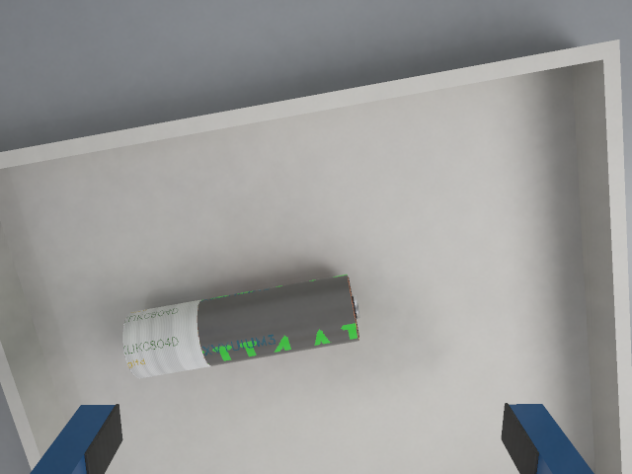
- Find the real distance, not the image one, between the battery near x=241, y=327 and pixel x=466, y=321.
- Roughly 3.0 in
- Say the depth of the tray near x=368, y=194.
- Roughly 6.7 in
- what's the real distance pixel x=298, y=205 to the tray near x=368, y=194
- Roughly 0.9 in
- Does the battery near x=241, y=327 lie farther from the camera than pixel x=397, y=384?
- No
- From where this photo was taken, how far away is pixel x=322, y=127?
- Roughly 6.5 in
